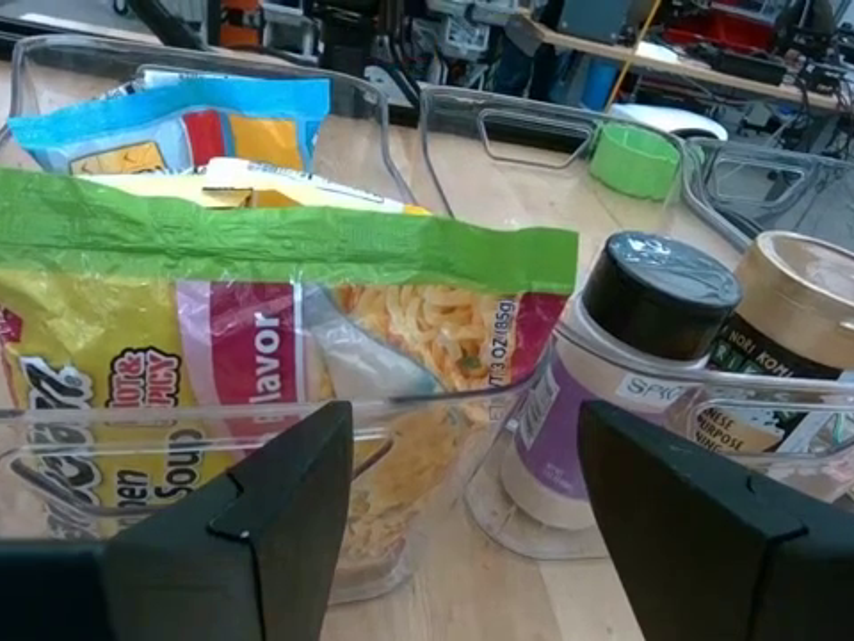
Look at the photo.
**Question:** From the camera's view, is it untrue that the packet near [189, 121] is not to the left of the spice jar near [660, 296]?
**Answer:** Yes

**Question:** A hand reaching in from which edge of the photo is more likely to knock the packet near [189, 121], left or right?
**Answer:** Left

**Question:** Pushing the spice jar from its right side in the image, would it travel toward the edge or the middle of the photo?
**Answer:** The middle

